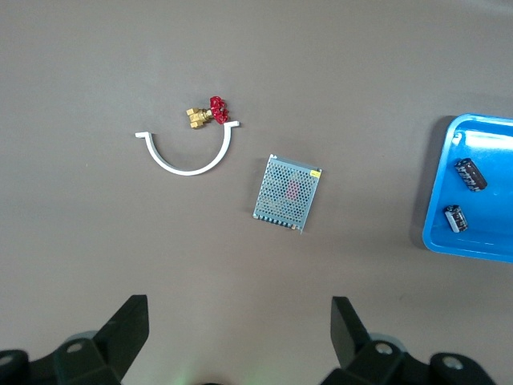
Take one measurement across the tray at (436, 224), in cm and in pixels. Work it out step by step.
Physical span ≈ 26.7 cm
Opposite edges: (466, 257), (485, 115)
Span in pixels = √((485 − 466)² + (257 − 115)²) = 143 px
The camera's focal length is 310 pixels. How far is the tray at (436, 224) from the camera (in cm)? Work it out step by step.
Depth = focal length × physical span / span in pixels = 310 × 26.7 / 143 = 57.9 cm
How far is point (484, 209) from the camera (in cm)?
60.6
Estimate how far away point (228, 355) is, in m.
0.68
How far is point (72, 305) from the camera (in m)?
0.68
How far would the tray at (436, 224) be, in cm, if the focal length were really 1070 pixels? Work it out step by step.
Depth = focal length × physical span / span in pixels = 1070 × 26.7 / 143 = 199.8 cm
